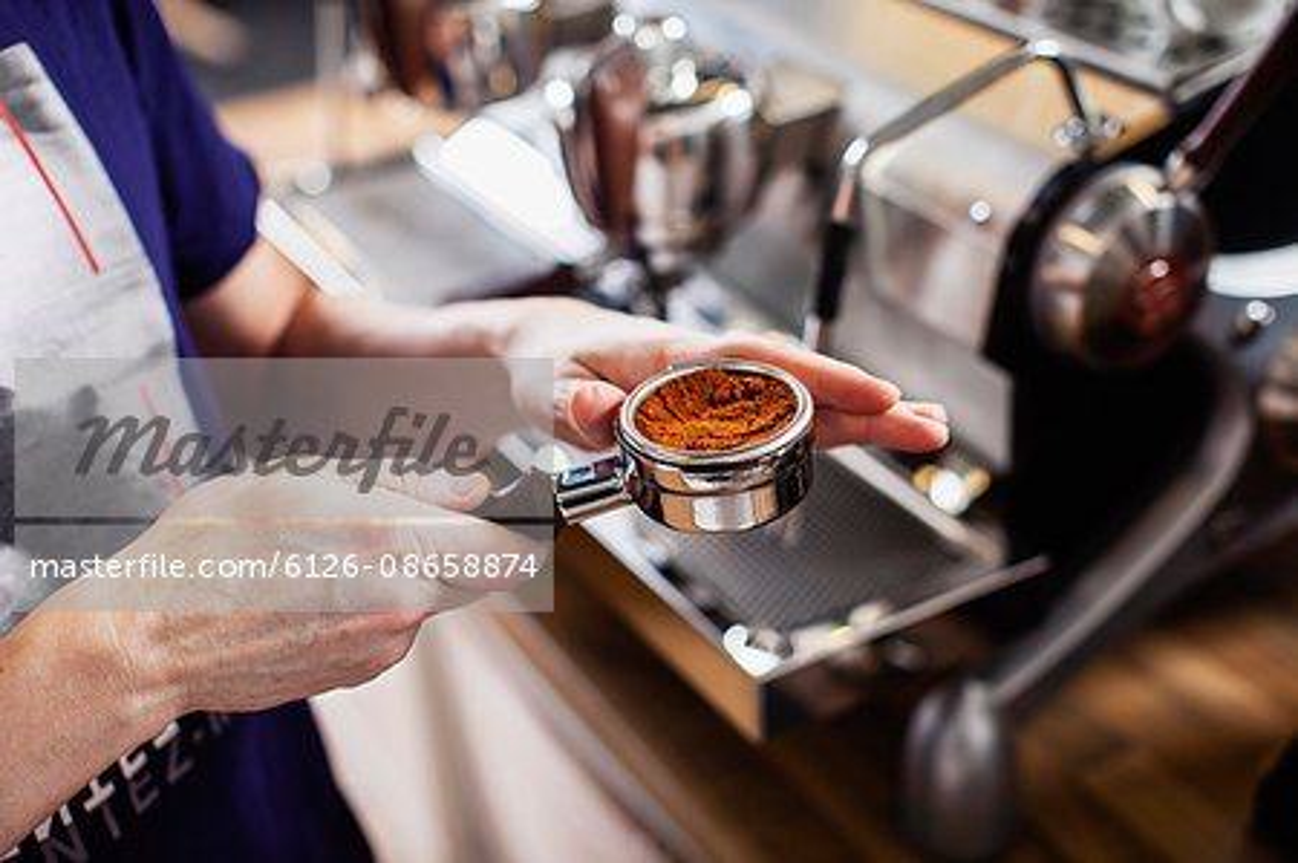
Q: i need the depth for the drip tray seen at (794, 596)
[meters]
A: 0.935 meters
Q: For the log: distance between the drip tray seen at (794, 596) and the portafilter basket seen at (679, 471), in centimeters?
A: 32.6 centimeters
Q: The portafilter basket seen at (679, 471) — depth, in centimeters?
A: 62.3 centimeters
